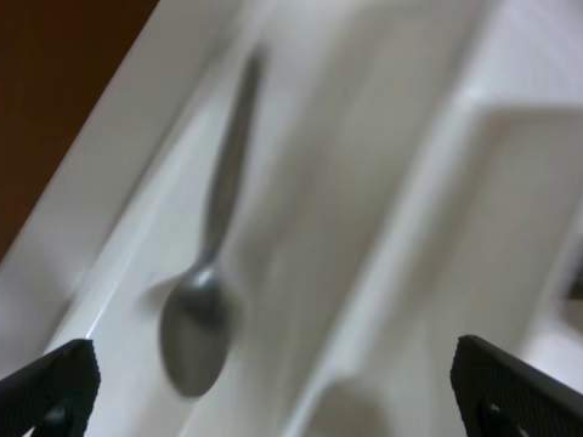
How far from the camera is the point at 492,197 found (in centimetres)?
19.1

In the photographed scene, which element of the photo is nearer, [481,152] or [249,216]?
[249,216]

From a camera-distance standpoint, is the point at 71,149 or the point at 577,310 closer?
the point at 71,149

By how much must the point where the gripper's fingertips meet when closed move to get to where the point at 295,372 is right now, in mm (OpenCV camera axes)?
(6, 33, 76)

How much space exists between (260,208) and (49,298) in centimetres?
8.4

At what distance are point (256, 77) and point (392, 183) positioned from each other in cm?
7.7

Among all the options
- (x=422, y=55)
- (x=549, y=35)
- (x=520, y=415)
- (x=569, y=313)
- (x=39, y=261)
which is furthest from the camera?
(x=569, y=313)

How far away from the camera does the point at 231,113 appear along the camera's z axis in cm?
15.4

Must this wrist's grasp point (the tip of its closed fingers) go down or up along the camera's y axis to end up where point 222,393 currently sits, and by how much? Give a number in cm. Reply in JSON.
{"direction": "down", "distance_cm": 3.8}

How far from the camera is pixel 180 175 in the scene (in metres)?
0.149

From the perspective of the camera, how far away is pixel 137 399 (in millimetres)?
149

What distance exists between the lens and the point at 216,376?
6.25 inches

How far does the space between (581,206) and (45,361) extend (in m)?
0.193

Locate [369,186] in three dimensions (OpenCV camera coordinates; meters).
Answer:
(0.035, -0.014, 0.178)

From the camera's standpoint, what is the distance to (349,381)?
0.181 meters

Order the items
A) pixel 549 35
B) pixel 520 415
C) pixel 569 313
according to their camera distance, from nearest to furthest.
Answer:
pixel 520 415
pixel 549 35
pixel 569 313

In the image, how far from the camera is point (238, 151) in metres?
0.157

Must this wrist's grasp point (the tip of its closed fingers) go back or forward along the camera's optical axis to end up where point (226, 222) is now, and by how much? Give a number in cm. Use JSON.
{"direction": "forward", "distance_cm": 6.2}

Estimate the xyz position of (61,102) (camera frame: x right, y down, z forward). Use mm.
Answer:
(-81, -41, 135)

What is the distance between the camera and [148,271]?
0.482 feet

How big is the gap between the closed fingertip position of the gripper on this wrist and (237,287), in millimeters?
67

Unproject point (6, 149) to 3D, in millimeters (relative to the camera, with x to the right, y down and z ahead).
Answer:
(-97, -23, 130)

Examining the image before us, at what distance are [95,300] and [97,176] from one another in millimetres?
45

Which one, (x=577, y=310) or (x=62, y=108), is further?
(x=577, y=310)

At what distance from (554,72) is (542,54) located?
0.037ft

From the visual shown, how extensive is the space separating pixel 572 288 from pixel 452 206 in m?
0.096

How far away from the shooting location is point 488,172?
197mm
